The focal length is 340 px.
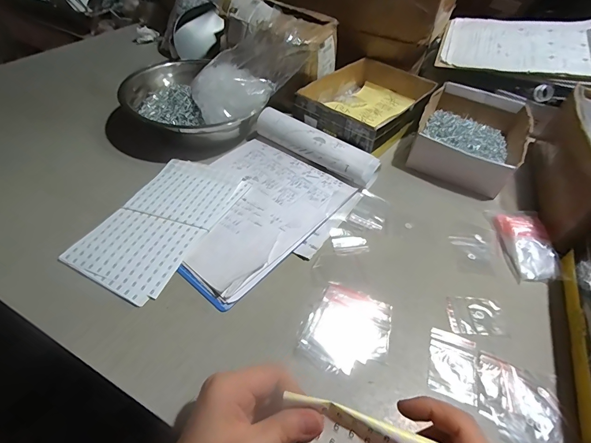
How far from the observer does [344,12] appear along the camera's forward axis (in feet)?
2.292

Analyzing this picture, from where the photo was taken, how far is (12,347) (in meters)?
0.623

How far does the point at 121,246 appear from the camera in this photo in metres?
0.416

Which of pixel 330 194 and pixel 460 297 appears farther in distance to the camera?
pixel 330 194

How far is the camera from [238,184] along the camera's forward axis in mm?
506

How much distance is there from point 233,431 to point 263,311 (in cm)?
14.9

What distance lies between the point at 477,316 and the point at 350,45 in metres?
0.610

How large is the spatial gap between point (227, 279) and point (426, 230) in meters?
0.288

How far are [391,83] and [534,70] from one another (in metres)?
0.260

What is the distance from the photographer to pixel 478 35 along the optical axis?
0.739 metres

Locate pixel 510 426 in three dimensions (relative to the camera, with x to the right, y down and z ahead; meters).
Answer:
(0.203, 0.194, 0.320)

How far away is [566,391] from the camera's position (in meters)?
0.347

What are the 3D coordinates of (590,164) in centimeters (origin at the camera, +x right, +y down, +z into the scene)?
(39.0, -7.6, 44.8)

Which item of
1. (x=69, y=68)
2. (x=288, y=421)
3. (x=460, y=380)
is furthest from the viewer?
(x=69, y=68)

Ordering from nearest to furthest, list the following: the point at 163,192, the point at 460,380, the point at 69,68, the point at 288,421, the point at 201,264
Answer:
1. the point at 288,421
2. the point at 460,380
3. the point at 201,264
4. the point at 163,192
5. the point at 69,68

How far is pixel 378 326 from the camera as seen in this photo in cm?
38.0

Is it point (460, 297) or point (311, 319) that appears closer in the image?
point (311, 319)

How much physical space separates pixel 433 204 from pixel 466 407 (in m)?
0.282

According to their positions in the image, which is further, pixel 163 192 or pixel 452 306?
pixel 163 192

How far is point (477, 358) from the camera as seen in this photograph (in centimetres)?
36.5

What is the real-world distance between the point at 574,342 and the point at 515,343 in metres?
0.061

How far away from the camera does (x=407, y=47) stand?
26.95 inches

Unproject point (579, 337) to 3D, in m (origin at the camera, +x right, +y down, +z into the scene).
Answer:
(0.312, 0.128, 0.372)
